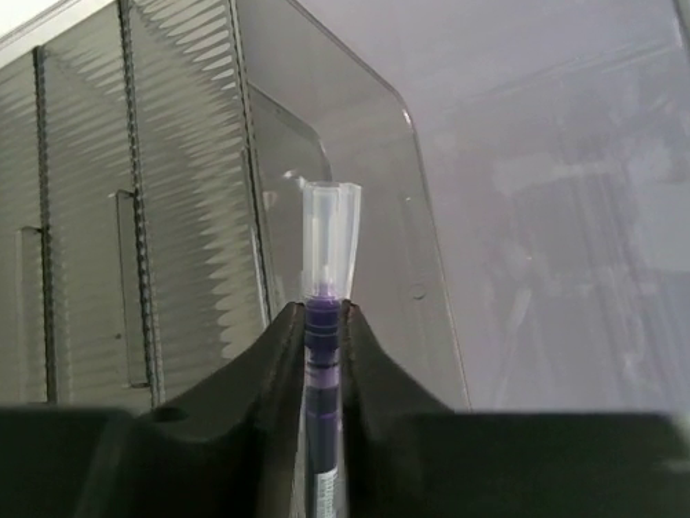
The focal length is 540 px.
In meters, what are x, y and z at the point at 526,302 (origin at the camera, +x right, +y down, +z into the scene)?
(0.116, 0.028, 0.345)

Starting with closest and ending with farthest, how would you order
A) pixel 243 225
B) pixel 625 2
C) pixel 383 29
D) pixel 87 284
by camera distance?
pixel 243 225, pixel 87 284, pixel 625 2, pixel 383 29

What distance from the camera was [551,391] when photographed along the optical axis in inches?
13.07

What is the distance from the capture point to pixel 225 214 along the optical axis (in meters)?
0.18

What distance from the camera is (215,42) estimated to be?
19.6cm

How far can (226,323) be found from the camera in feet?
0.57

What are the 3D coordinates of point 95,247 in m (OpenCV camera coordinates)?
(-0.095, -0.004, 0.204)

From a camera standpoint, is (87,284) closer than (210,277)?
No

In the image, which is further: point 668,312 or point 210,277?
point 668,312

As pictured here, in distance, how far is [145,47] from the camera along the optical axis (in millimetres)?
210

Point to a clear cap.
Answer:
(331,241)

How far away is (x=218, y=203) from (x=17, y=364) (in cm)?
11.1

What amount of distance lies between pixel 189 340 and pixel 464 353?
8.83 inches

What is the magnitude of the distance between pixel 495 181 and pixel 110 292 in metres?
0.26

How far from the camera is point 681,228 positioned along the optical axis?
1.036ft

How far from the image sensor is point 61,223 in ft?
0.70

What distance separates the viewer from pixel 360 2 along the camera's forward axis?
43.6 centimetres

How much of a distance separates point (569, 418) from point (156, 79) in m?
0.21
